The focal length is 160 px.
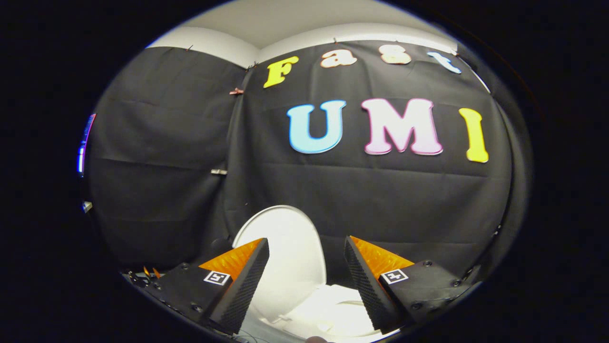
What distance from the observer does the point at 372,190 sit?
0.657 m

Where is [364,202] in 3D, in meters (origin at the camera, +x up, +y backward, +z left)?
(-0.129, -0.669, -0.250)

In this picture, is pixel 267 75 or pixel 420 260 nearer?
pixel 420 260

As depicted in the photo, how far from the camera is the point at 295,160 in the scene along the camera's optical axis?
2.856ft

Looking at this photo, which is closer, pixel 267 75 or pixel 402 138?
pixel 402 138

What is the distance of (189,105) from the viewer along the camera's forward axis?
73.1cm

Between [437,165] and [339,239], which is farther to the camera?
[339,239]

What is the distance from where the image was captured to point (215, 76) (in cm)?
87.1

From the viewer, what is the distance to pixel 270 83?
1.037 meters

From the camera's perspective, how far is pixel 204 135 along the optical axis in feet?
2.892

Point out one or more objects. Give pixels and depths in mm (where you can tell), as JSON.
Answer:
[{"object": "small square black-and-white marker", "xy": [217, 277], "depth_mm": 61}, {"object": "white toilet lid", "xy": [285, 238]}, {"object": "black cloth wall", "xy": [380, 199], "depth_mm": 634}, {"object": "pale wall", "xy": [285, 19]}, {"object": "white toilet seat", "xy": [332, 309]}, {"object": "small clip", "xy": [219, 171], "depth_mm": 991}]

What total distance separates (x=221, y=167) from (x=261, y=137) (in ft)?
1.320

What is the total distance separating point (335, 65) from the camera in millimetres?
801

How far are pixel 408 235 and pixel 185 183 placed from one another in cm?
126.6

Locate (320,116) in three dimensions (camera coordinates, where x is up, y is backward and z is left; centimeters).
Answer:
(39.8, -82.0, -6.4)

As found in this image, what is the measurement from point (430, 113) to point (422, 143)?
20.4cm

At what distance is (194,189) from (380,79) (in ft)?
4.548

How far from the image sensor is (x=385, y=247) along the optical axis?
591 millimetres
